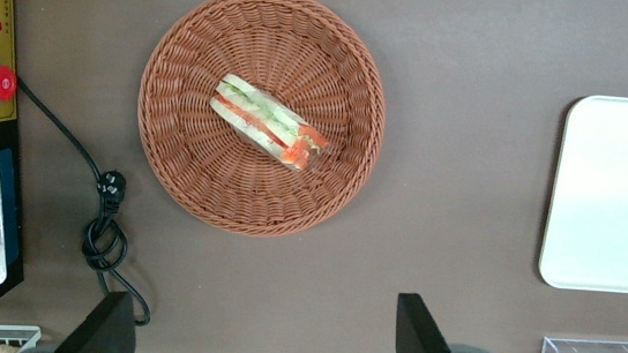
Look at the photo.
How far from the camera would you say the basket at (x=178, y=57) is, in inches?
21.2 in.
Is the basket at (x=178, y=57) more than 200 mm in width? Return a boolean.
True
